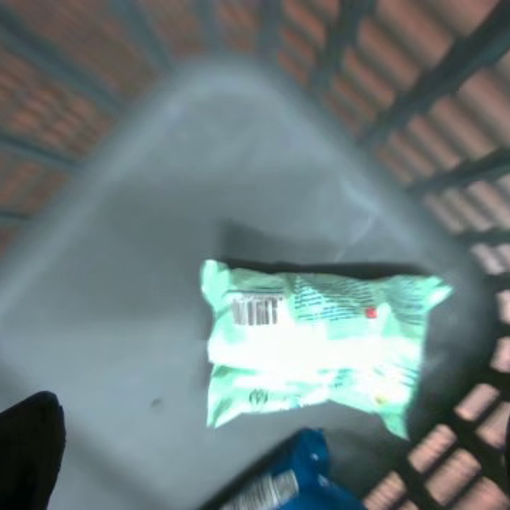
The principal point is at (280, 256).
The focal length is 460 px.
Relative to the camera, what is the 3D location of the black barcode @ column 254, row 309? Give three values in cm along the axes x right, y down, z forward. (-1.2, 2.6, 22.9)
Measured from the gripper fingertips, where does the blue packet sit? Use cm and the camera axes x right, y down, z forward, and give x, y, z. (1.0, 8.9, 14.7)
